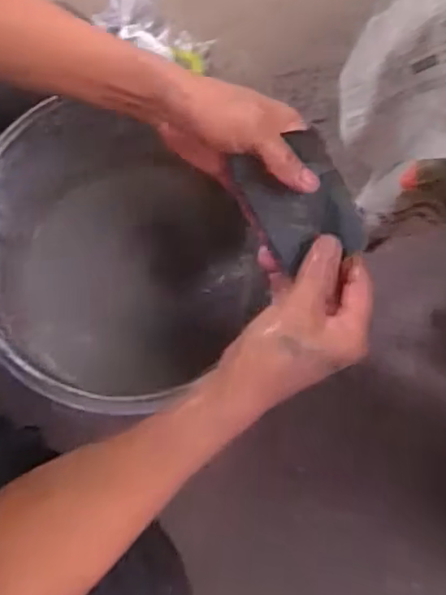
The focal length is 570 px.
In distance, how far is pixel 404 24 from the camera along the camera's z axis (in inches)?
20.02

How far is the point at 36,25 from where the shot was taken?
14.72 inches

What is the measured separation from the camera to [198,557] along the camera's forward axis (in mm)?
1114

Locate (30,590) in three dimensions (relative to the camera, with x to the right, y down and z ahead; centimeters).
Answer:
(-11.9, 17.3, 37.9)

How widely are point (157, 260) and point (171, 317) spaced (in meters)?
0.070

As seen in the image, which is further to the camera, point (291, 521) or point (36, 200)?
point (291, 521)

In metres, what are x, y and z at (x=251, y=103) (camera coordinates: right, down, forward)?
(0.020, -0.136, 0.382)

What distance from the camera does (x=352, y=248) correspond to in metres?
0.423

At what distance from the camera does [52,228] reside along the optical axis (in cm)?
66.7

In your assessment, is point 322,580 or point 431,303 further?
point 322,580

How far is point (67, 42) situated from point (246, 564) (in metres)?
0.961

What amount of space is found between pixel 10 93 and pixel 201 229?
270 mm

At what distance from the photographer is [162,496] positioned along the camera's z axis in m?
0.402

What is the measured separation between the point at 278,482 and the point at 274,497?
31 millimetres

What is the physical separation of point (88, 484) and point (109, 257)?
1.051ft

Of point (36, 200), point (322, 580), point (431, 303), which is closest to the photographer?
point (36, 200)

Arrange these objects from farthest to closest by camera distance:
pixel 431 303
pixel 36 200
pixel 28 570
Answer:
pixel 431 303, pixel 36 200, pixel 28 570

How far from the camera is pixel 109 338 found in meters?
0.653

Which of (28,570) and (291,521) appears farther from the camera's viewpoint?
(291,521)

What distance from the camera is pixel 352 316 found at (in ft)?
1.389

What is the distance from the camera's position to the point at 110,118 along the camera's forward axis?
0.566m

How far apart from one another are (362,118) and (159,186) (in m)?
0.248

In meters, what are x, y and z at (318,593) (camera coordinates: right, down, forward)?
(0.143, 0.451, 1.035)
